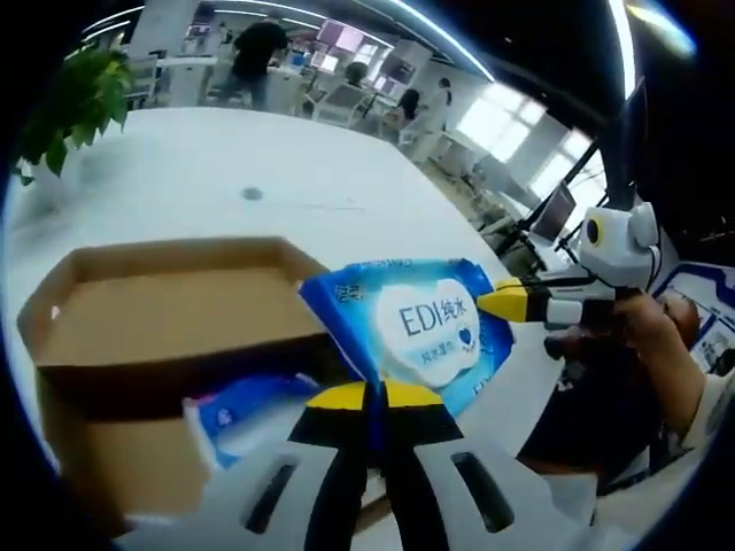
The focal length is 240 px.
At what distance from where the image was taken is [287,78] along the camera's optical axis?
190.4 centimetres

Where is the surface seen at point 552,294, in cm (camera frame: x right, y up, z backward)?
(14.5, -1.7, -16.1)

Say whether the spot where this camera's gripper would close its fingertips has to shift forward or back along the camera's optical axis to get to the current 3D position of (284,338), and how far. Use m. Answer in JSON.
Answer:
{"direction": "forward", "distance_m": 0.042}

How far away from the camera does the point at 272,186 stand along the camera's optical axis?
16.66 inches

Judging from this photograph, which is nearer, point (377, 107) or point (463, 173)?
point (377, 107)

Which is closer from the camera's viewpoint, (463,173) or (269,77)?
(269,77)

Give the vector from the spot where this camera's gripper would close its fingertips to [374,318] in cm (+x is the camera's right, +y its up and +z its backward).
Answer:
(0.2, 2.7, -0.2)

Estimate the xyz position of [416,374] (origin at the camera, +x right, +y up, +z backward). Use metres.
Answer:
(0.022, -0.056, -0.126)

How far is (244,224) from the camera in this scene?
33.1cm

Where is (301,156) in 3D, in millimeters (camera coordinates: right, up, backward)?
(-194, 304, -558)

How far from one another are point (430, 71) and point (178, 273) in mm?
5816

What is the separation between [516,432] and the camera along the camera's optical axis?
302mm

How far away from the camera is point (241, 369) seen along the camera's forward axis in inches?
6.46

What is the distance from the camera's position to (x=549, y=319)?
0.531ft

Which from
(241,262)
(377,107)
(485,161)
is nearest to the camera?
(241,262)

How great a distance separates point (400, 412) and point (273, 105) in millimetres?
3046

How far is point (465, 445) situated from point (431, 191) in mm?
869

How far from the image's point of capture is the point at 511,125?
3.631 metres

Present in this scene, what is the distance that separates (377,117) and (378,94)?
1.415 feet

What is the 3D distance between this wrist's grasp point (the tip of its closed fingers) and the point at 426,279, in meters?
0.074

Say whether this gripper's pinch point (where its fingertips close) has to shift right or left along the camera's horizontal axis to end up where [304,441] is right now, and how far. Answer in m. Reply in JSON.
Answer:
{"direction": "left", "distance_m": 0.019}

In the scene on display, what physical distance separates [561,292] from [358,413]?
7.17 inches

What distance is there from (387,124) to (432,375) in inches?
127.71

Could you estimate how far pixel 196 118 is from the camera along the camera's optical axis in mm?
472

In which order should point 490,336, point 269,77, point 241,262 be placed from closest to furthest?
point 490,336
point 241,262
point 269,77

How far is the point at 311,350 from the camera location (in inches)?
7.74

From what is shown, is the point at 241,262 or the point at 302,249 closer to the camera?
the point at 241,262
